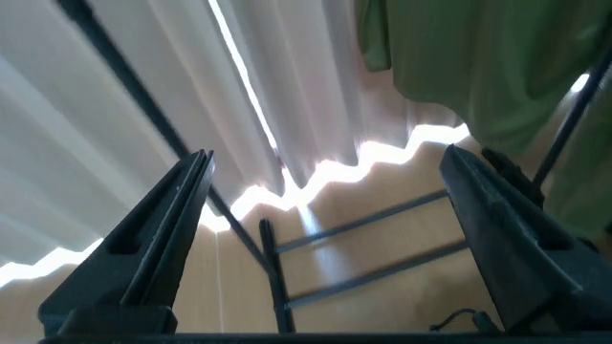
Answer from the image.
The spot at (550, 17) further away than the spot at (306, 76)? -> no
The spot at (399, 191) further away than the spot at (395, 324)? -> yes
The spot at (143, 140) further away than the spot at (28, 62)? -> yes
Tell me the distance from the viewpoint to the spot at (74, 190). Report lengths in inches. -> ~30.2 inches
how far between the spot at (395, 324) and the spot at (143, 140)
Report lengths in inches. -> ~28.8 inches
So how far is the spot at (306, 76) from the spot at (399, 191) (inches)? -> ~18.2 inches
Based on this photo, what's the distance between the spot at (28, 62) and the spot at (550, 17) (inches)? -> ~31.2 inches
